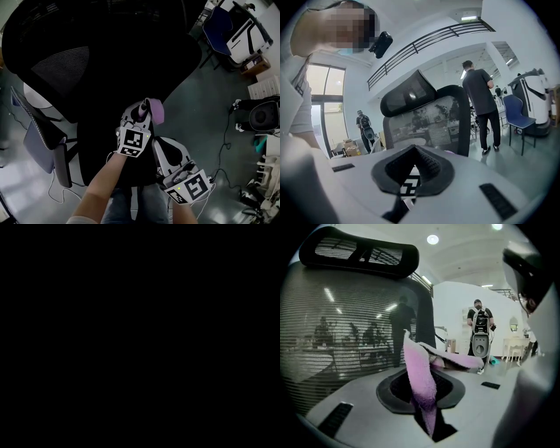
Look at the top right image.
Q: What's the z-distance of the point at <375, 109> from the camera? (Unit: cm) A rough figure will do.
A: 295 cm
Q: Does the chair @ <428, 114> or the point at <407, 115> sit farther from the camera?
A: the point at <407, 115>
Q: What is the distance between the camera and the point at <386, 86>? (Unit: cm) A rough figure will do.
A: 207 cm
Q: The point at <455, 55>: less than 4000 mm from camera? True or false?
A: true
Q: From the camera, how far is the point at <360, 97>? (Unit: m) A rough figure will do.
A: 2.35 m
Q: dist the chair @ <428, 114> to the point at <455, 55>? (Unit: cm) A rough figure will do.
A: 243 cm
